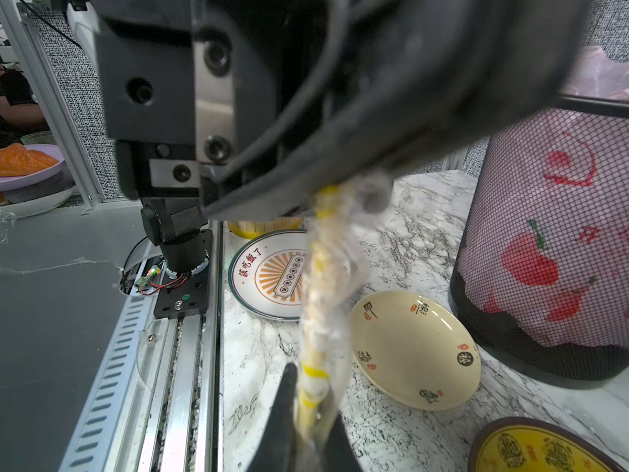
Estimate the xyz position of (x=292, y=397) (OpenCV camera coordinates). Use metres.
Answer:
(-0.007, 0.043, 0.077)

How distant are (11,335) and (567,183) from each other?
65.4 cm

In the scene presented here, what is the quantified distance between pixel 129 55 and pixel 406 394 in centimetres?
34.0

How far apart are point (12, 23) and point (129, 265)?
46.9cm

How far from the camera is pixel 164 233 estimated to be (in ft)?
1.215

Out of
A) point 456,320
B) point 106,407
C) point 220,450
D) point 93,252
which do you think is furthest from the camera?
point 93,252

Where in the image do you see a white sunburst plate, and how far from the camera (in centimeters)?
(259, 270), 45.5 centimeters

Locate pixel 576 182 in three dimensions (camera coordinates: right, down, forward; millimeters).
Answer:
(211, -41, 220)

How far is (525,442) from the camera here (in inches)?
10.24

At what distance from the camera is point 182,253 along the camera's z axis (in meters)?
0.413

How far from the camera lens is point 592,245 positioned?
23.0 centimetres

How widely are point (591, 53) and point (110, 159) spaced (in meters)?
0.860

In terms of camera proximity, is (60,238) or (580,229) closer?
(580,229)

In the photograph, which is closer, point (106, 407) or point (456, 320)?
point (106, 407)

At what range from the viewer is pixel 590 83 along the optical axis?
292mm

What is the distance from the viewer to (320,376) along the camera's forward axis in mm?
56

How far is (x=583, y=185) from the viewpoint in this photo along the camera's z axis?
8.57 inches

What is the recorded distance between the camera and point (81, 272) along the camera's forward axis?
445 mm
